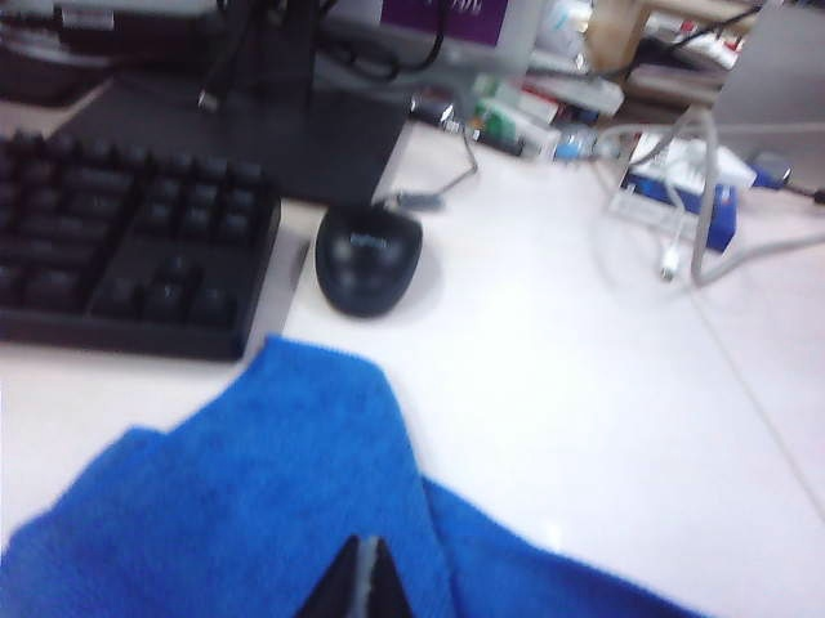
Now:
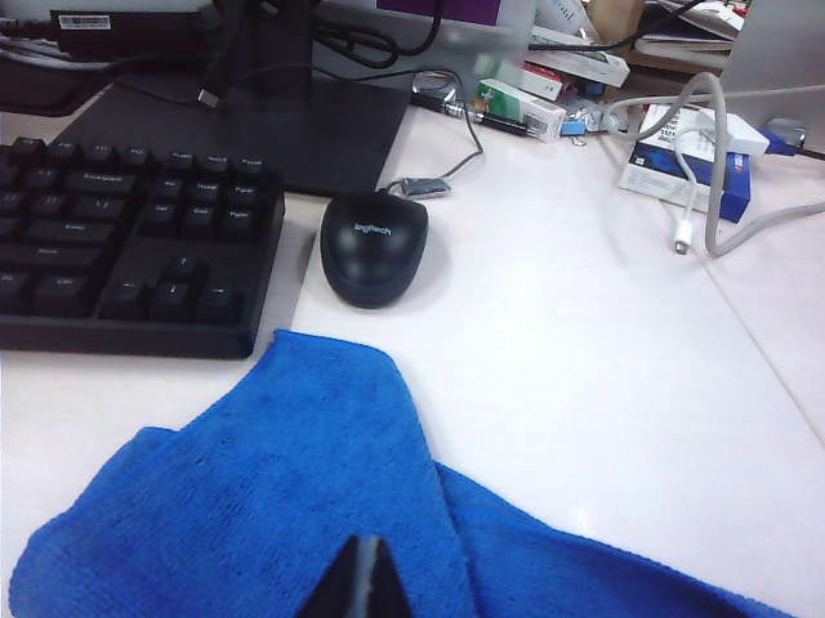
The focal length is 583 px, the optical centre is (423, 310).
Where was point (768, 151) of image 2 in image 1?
[755, 184]
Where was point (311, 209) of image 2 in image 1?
[307, 217]
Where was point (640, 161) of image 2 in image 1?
[630, 187]
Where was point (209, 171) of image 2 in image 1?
[208, 175]
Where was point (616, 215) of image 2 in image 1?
[606, 239]
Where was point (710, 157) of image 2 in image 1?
[699, 188]
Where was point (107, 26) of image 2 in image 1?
[110, 24]
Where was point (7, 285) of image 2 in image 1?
[1, 277]
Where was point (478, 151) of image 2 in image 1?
[474, 168]
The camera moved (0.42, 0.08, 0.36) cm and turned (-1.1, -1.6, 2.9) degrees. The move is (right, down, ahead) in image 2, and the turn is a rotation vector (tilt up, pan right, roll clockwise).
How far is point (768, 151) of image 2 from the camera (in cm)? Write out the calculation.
Same point in image 1: (755, 184)
Lens distortion: small
Corrected for the turn = (755, 184) rotated by (1.1, 1.6, -2.9) degrees = (771, 153)
Parallax in x = 771 − 768 = 3 px, too small to triangulate
Depth by eye ≈ 53.3 cm
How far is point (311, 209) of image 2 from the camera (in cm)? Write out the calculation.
Same point in image 1: (307, 217)
Lens distortion: small
Corrected for the turn = (307, 217) rotated by (1.1, 1.6, -2.9) degrees = (319, 212)
Parallax in x = 319 − 311 = 8 px, too small to triangulate
Depth by eye ≈ 39.4 cm
